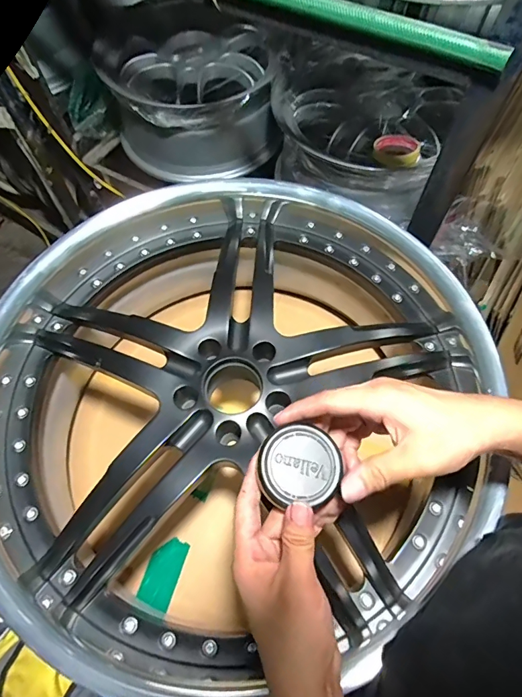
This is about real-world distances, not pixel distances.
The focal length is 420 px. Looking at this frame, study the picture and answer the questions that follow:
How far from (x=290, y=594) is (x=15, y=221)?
228.1 centimetres

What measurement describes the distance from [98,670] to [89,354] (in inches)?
12.52

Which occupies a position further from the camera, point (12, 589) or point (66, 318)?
point (66, 318)

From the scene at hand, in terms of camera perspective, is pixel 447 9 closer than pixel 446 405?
No

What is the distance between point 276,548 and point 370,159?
75.6 centimetres

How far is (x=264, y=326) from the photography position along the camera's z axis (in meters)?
0.528

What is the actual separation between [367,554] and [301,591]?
0.174 m

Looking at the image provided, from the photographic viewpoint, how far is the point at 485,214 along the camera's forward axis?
91.4 cm

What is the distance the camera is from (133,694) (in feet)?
1.137

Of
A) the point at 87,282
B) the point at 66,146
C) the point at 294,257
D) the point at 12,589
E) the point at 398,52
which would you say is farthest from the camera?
the point at 66,146

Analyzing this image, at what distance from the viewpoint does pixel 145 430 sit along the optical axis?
482mm

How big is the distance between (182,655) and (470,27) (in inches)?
30.10

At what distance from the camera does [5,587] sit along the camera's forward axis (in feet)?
1.249

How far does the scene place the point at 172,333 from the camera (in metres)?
0.523

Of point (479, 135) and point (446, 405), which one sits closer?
point (446, 405)

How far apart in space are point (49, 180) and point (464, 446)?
4.709 ft

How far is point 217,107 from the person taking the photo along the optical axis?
3.095 ft

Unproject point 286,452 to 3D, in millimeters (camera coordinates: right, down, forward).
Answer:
(20, 82, 329)

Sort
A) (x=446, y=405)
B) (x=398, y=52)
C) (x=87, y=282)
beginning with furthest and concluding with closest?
(x=87, y=282)
(x=398, y=52)
(x=446, y=405)

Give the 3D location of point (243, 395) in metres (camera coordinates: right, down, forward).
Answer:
(-0.029, 0.078, 0.703)

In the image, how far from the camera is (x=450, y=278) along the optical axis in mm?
515

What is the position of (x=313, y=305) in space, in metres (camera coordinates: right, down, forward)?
(0.098, -0.080, 0.787)

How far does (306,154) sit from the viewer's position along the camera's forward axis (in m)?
0.852
